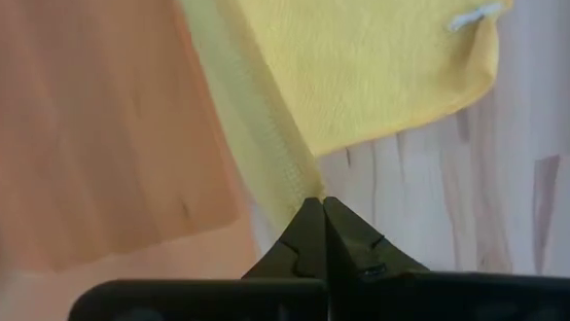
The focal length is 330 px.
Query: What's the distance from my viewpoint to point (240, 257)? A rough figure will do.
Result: Close to 10 inches.
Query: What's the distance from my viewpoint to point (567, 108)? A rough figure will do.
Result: Close to 9 inches.
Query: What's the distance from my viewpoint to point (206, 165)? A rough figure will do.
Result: Close to 9 inches.
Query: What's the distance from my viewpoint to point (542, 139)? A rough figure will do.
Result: Close to 9 inches.
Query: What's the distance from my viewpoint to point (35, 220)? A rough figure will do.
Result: Close to 9 inches.
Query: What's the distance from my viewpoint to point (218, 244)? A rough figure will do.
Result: Close to 9 inches.
